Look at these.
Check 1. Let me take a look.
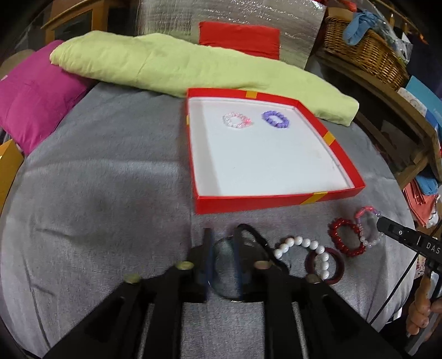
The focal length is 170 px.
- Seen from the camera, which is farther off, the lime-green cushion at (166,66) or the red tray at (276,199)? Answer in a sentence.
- From the camera's viewpoint, the farther of the lime-green cushion at (166,66) and the red tray at (276,199) is the lime-green cushion.
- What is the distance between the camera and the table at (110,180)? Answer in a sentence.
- In camera coordinates, the table at (110,180) has a depth of 6.9 inches.
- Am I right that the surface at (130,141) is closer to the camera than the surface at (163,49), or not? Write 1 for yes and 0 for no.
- 1
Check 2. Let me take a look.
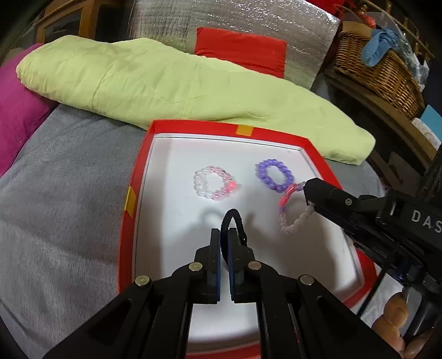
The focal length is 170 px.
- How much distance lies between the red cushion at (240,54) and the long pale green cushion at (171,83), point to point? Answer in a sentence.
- The segment joining the red cushion at (240,54) and the long pale green cushion at (171,83) has a length of 21.3 inches.
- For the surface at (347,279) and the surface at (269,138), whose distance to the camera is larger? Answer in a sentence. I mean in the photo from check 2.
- Measured from the camera, the farther of the surface at (347,279) and the surface at (269,138) is the surface at (269,138).
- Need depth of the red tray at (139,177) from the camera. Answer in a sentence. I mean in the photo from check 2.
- The distance between the lens and the red tray at (139,177) is 6.3 inches.
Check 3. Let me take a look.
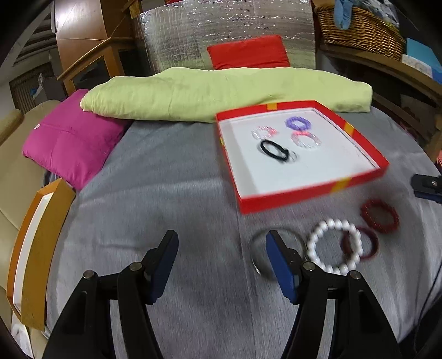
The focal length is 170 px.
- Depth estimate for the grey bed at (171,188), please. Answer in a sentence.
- Along the camera's viewing axis, the grey bed at (171,188) is 10.1 inches out.
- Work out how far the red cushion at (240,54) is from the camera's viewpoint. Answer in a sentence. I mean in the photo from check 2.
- The red cushion at (240,54) has a depth from the camera of 21.4 inches.
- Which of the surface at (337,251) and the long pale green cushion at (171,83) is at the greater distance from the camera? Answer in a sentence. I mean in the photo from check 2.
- Comparing the surface at (337,251) with the long pale green cushion at (171,83), the object at greater depth is the long pale green cushion at (171,83).
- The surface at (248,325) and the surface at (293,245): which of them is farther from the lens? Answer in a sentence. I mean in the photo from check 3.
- Checking the surface at (248,325) against the surface at (293,245), the farther from the camera turns out to be the surface at (293,245).
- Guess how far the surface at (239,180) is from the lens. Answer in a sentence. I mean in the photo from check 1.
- In camera coordinates, the surface at (239,180) has a depth of 7.8 inches.
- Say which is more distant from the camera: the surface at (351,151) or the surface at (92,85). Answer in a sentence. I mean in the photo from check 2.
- Checking the surface at (351,151) against the surface at (92,85), the farther from the camera turns out to be the surface at (351,151).
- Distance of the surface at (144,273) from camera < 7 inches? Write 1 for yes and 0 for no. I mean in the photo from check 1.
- 1
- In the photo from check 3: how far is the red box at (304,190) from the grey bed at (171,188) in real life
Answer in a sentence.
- From the grey bed at (171,188) to the red box at (304,190) it is 7.5 inches.
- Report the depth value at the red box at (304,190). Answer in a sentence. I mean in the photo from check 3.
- By my estimate, the red box at (304,190) is 7.1 inches from the camera.
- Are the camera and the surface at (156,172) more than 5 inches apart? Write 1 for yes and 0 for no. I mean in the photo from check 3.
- 1
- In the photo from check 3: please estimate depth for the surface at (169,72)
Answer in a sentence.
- The z-distance from the camera to the surface at (169,72) is 21.2 inches.
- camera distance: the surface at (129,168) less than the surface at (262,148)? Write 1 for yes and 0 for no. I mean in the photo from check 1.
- 1
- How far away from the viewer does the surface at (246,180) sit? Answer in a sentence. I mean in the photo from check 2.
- The surface at (246,180) appears at a camera distance of 8.1 inches.
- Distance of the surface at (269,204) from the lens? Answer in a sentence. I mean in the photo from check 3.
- Relative to the camera, the surface at (269,204) sits at a depth of 7.6 inches.
